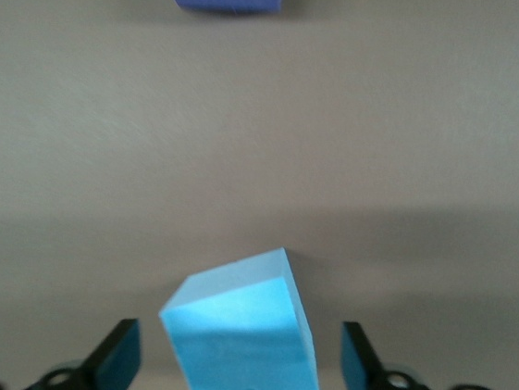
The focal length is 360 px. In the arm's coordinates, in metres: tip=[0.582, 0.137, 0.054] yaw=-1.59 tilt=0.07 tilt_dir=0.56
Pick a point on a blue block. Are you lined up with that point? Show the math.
Blue block: at (242, 343)
Where the gripper would land: (244, 331)
Offset right in the image ≈ 0.000 m
Offset up in the image ≈ -0.002 m
Image right, in the arm's axes = (cos(yaw), sin(yaw)) = (cos(-1.59), sin(-1.59)) = (-0.019, -1.000)
Image up, in the arm's axes = (-sin(yaw), cos(yaw)) = (1.000, -0.019)
Move = offset right × image right + offset up × image up = 0.000 × (-0.019, -1.000) + (-0.002) × (1.000, -0.019) = (-0.002, 0.000) m
New position = tip + move = (0.582, 0.137) + (-0.002, 0.000) = (0.580, 0.137) m
Distance to move = √((-0.002)² + 0.000²) = 0.002 m
Lined up (within 0.02 m)? 0.002 < 0.02, so yes
